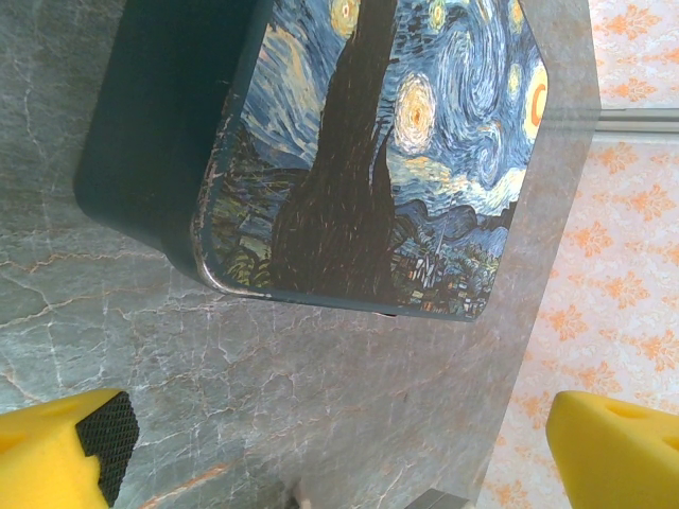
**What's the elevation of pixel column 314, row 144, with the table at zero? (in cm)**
Approximately 7.4cm.

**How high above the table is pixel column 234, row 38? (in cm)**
Approximately 7.0cm.

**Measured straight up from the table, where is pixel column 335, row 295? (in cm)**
Approximately 7.5cm.

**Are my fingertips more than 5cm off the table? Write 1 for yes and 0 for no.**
1.

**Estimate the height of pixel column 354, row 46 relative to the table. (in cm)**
Approximately 7.5cm.

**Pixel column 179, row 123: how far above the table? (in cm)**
Approximately 5.8cm.

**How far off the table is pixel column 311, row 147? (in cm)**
Approximately 7.4cm.

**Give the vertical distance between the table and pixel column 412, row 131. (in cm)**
Approximately 7.5cm.

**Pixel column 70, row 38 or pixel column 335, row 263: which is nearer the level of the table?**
Pixel column 70, row 38.

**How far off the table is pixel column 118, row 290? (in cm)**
Approximately 0.0cm.

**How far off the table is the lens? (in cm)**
Approximately 14.4cm.

